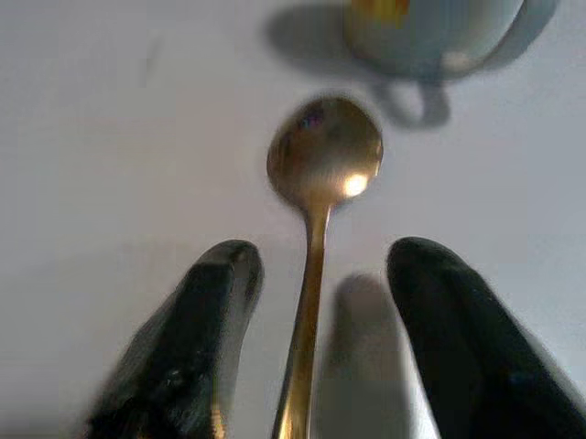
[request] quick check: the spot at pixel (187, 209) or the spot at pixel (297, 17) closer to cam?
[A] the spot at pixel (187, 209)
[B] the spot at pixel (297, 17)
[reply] [A]
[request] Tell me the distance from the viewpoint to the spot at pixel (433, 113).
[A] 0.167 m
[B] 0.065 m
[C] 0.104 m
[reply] [A]
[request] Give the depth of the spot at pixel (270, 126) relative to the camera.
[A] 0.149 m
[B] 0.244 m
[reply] [A]
